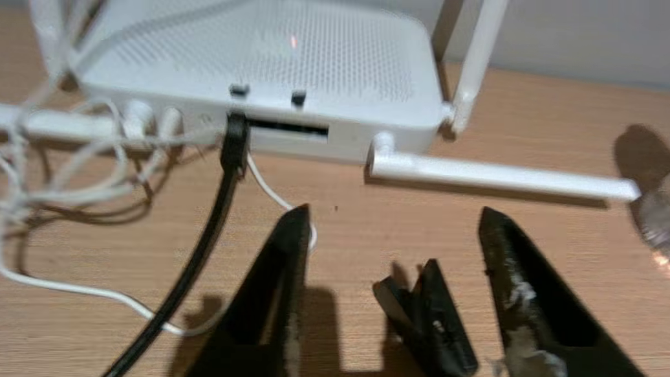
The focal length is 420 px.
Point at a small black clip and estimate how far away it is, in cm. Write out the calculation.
Pixel: (421, 311)
Endpoints: (403, 341), (459, 318)
Size in the image = sqrt((459 - 403)**2 + (341 - 318)**2) = 61 px
True size ~ 2.7 cm
Depth = focal length * true size / size in the image = 420 * 2.7 / 61 = 18.6 cm
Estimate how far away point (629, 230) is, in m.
0.266
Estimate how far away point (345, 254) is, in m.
0.214
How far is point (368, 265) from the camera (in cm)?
21.4
